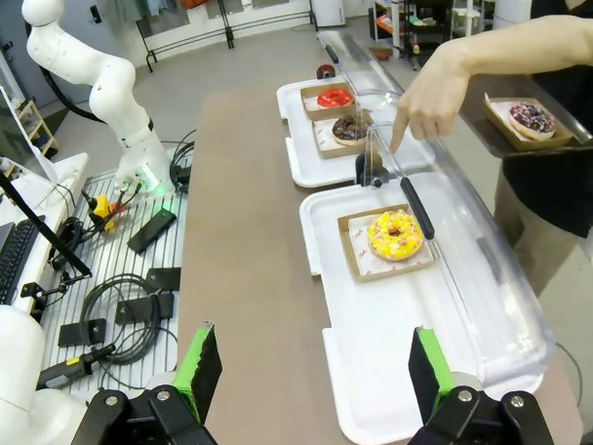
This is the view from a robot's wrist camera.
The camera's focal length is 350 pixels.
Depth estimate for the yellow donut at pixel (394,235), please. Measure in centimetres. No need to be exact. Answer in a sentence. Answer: Looking through the camera, the yellow donut at pixel (394,235) is about 61 cm away.
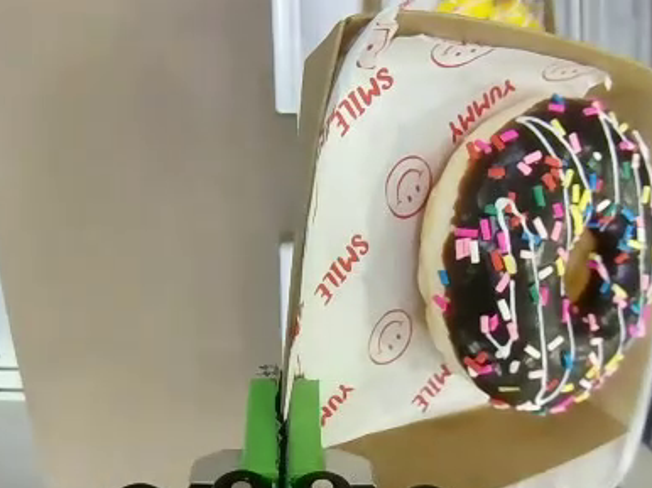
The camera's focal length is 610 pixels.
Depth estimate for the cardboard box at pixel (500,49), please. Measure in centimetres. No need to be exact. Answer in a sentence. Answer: Looking through the camera, the cardboard box at pixel (500,49) is about 16 cm away.
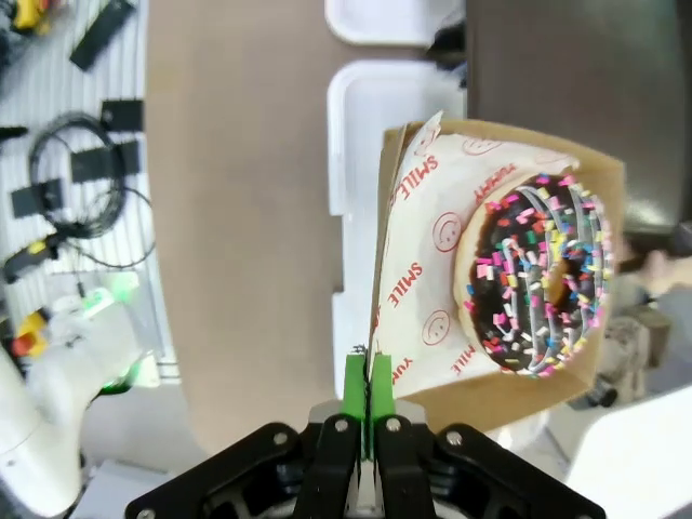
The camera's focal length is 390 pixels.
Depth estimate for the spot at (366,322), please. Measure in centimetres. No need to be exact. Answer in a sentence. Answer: Looking through the camera, the spot at (366,322) is about 53 cm away.
